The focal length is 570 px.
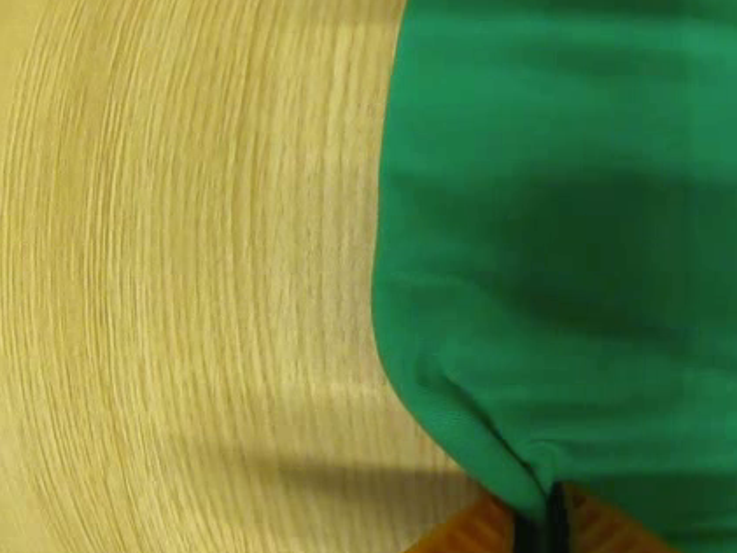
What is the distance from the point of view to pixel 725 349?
11.5 centimetres

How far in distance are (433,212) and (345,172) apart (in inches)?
1.09

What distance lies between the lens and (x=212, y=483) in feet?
0.543

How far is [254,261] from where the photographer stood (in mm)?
156

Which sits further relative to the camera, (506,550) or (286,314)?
(286,314)

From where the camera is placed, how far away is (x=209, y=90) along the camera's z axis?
16.2 cm

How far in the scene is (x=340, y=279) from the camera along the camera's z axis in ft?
0.489

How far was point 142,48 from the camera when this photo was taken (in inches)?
6.74

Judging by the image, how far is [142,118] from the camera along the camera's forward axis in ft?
0.557

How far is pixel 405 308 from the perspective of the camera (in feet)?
0.465

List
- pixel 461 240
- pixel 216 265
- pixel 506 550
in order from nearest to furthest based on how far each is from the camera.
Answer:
pixel 506 550 < pixel 461 240 < pixel 216 265

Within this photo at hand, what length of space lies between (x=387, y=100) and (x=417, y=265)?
0.051 metres

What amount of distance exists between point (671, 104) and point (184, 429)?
177 millimetres

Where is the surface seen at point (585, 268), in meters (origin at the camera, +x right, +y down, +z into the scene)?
(0.052, -0.002, 0.127)

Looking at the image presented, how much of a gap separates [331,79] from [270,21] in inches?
1.34

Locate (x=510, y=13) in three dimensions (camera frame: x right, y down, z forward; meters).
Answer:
(0.033, -0.081, 0.133)

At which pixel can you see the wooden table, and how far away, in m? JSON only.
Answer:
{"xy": [137, 154], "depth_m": 0.170}

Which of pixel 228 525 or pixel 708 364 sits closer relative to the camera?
pixel 708 364
